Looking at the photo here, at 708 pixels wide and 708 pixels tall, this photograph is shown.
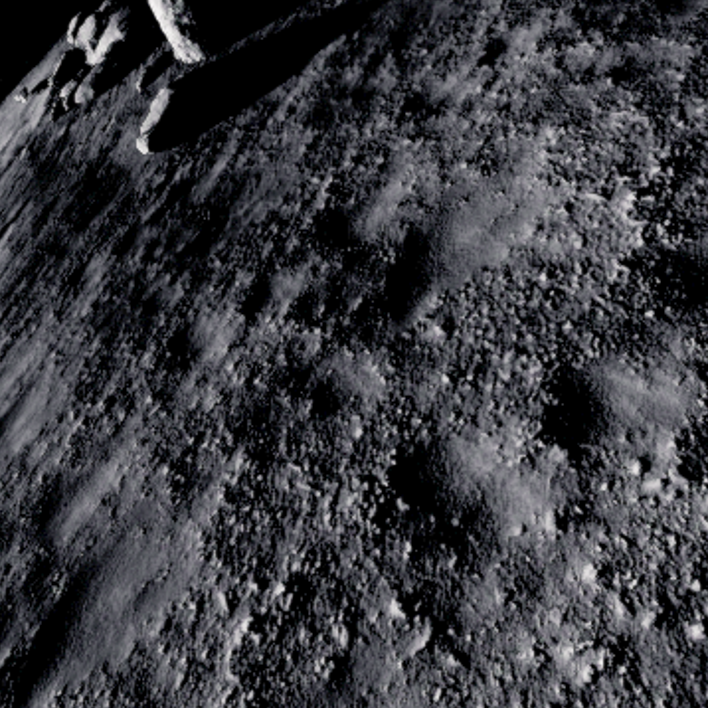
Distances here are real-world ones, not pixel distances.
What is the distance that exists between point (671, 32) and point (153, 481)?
20.5ft

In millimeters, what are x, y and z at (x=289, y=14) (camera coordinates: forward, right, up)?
(13109, -1156, 6119)

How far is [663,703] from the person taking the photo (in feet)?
7.68

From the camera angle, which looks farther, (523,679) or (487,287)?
(487,287)

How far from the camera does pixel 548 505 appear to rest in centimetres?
334

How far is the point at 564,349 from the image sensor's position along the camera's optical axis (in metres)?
4.17

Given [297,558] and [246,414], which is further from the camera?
[246,414]

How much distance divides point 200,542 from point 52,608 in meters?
1.47

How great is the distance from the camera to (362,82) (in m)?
9.72

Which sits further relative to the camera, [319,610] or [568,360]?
[568,360]

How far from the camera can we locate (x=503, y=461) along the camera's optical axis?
3720 millimetres

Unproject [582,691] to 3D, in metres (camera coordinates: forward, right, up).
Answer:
(2.53, 1.00, -1.48)

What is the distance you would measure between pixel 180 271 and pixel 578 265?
554 centimetres

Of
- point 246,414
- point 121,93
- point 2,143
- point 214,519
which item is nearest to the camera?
point 214,519

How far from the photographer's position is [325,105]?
981 cm

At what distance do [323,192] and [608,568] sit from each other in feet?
20.2

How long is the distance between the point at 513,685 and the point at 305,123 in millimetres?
8582

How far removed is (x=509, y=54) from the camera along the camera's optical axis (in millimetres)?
7878

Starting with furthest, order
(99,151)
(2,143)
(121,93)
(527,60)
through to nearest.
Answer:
(2,143)
(121,93)
(99,151)
(527,60)

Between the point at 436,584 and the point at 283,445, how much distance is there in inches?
77.0

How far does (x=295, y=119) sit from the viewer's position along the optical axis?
32.8 ft

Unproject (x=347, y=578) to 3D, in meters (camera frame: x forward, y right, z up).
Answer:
(3.64, -0.04, -1.36)

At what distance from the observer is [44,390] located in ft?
26.7
